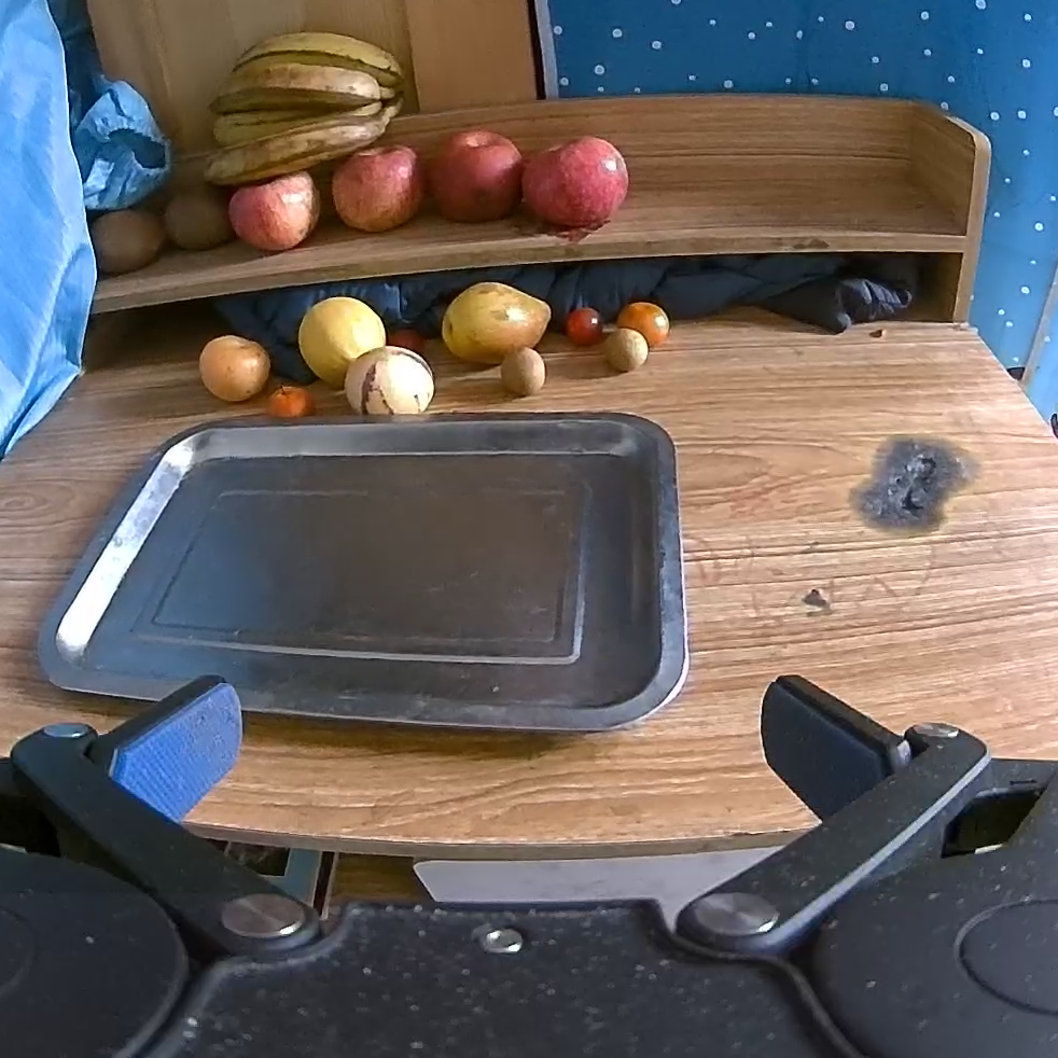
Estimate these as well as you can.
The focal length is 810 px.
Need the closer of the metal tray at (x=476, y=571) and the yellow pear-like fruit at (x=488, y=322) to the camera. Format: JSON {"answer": "metal tray"}
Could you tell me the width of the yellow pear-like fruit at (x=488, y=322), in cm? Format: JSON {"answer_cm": 5.9}
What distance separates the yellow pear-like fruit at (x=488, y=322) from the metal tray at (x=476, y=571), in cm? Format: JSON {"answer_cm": 17.8}
